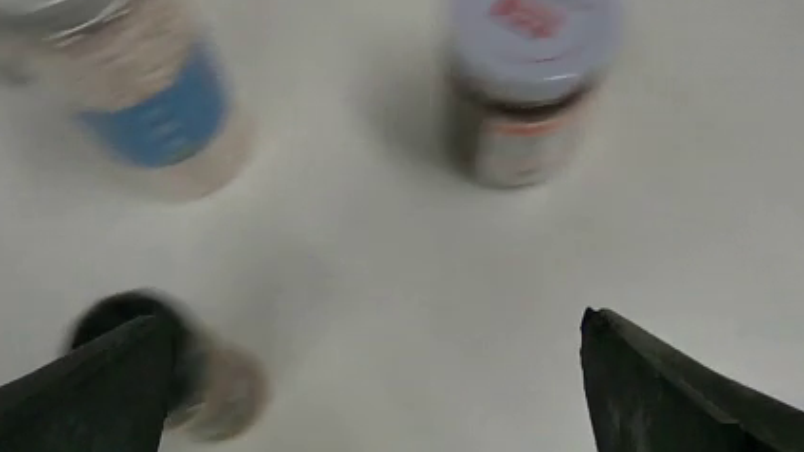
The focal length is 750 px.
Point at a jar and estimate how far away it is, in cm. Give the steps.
Pixel: (533, 0)
Edges: (449, 59), (605, 66)
Span in pixels = sqrt((605 - 449)^2 + (66 - 59)^2) = 156 px
Physical span ≈ 5.3 cm
Depth = focal length * physical span / span in pixels = 750 * 5.3 / 156 = 25.5 cm
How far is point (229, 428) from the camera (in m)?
0.295
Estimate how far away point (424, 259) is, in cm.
33.1
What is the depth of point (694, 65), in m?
0.356
